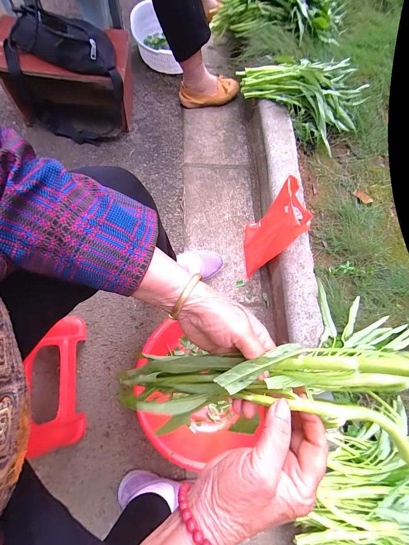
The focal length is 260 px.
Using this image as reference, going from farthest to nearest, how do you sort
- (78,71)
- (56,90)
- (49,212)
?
(56,90)
(78,71)
(49,212)

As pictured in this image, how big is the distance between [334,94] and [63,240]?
98.8 centimetres

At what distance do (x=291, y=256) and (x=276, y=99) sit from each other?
0.56 metres

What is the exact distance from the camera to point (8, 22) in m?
0.77

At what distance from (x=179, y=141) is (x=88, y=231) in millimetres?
831

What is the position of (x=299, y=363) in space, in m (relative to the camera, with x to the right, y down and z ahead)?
(0.090, 0.087, 0.243)

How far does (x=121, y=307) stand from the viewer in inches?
28.88

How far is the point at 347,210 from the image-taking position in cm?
81.5

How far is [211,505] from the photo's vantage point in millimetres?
199

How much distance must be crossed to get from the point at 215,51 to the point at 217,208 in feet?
2.57

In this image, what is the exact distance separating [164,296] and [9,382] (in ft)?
0.49

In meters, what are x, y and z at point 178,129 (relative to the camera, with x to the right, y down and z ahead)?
(-0.099, -0.543, 0.969)

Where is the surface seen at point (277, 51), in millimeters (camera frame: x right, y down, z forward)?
(265, -805, 930)

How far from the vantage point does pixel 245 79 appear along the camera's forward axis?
0.86 m

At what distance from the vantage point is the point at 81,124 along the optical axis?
3.037 ft

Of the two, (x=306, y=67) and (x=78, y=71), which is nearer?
(x=78, y=71)

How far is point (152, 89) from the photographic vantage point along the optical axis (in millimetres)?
1008

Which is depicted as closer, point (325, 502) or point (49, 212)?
point (49, 212)

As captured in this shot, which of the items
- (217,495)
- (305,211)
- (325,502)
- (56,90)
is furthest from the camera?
(56,90)

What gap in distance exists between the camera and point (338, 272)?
75.1 cm

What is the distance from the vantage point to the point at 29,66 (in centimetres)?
68.8

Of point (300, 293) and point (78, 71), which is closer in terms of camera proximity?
point (300, 293)

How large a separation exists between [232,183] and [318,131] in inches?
12.81
